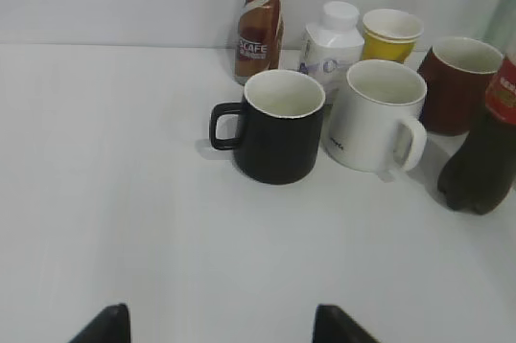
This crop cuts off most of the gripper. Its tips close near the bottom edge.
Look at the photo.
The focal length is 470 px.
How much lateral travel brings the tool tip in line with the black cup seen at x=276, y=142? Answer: It's 2.3 inches right.
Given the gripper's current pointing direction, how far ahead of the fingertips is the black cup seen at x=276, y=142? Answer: I'd say 13.5 inches.
